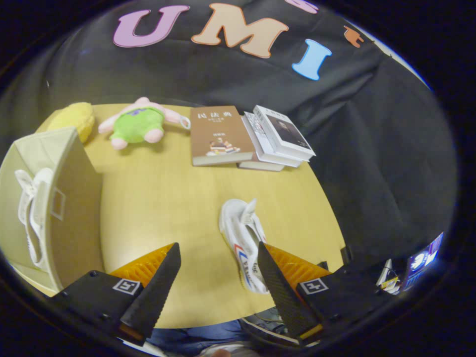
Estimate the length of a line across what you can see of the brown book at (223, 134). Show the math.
True span ≈ 16.9 cm
Opposite edges: (190, 137), (247, 132)
Apparent span = sqrt((247 - 190)^2 + (137 - 132)^2) = 57 px
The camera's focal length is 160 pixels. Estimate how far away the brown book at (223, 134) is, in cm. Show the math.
Distance = focal length * true span / apparent span = 160 * 16.9 / 57 = 47.4 cm
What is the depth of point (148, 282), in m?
0.074
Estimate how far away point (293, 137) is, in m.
0.509
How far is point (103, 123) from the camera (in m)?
0.328
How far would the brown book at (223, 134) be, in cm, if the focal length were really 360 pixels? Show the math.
Distance = focal length * true span / apparent span = 360 * 16.9 / 57 = 106.7 cm
